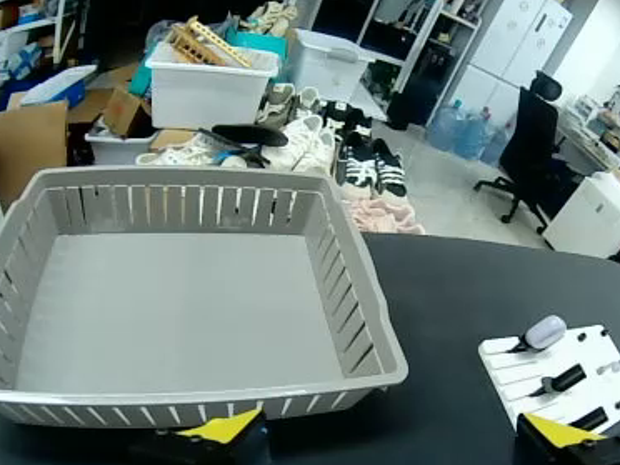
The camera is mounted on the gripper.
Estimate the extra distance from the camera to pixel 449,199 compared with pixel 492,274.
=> Roughly 1.82 m.
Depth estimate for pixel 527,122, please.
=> 1.94 m.
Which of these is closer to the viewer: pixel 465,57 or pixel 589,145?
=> Looks like pixel 589,145.
